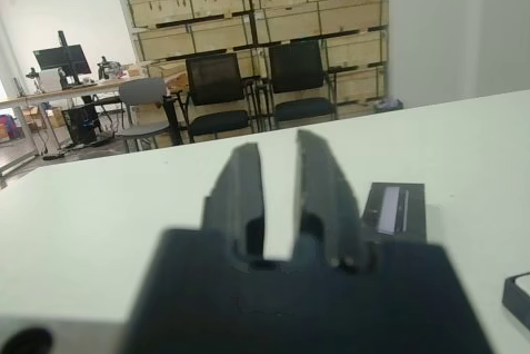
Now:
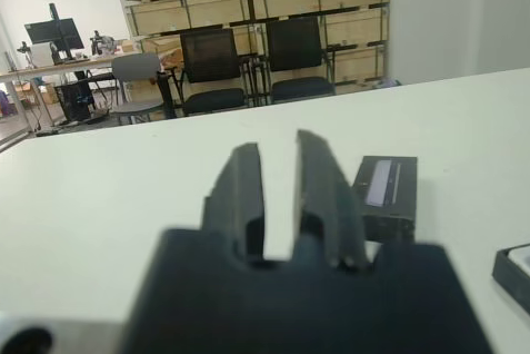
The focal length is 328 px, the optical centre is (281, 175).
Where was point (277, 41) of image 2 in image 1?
[279, 64]
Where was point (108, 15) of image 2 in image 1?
[115, 41]
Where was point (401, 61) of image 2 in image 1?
[401, 81]
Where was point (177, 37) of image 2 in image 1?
[182, 61]
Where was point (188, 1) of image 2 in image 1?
[193, 27]
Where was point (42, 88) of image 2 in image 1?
[49, 112]
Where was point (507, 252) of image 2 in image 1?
[514, 279]
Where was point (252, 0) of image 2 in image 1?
[255, 25]
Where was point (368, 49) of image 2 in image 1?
[368, 70]
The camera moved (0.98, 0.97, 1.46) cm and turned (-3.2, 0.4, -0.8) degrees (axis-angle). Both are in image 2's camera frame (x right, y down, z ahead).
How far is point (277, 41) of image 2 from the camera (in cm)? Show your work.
In image 1: (279, 64)
Lens distortion: small
With the camera's turn undone = (279, 64) rotated by (3.2, -0.4, 0.8) degrees = (278, 43)
Parallax in y = 43 - 41 = 2 px, too small to triangulate
Depth by eye ≈ 232.6 cm
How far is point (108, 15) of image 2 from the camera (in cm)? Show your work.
In image 1: (115, 41)
Lens distortion: small
With the camera's turn undone = (115, 41) rotated by (3.2, -0.4, 0.8) degrees = (110, 16)
Parallax in x = 110 - 108 = 2 px, too small to triangulate
Depth by eye ≈ 333.5 cm
